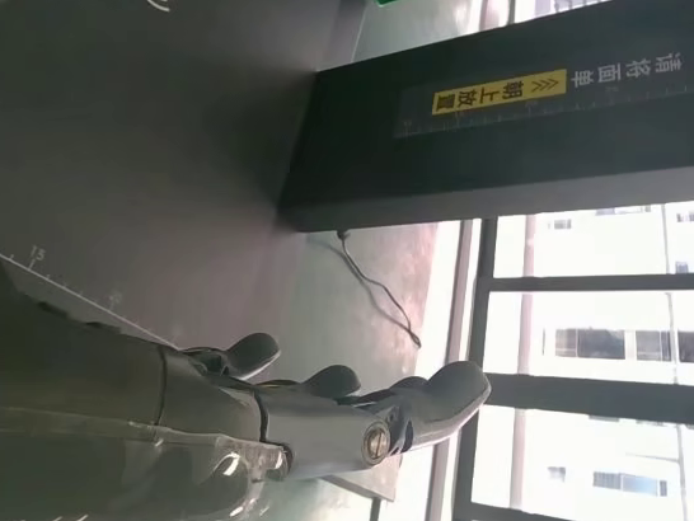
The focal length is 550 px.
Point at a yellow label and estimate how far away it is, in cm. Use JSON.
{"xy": [544, 84], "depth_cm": 36.0}
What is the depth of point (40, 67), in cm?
26.4
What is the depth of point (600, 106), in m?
0.33
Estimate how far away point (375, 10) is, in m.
0.64
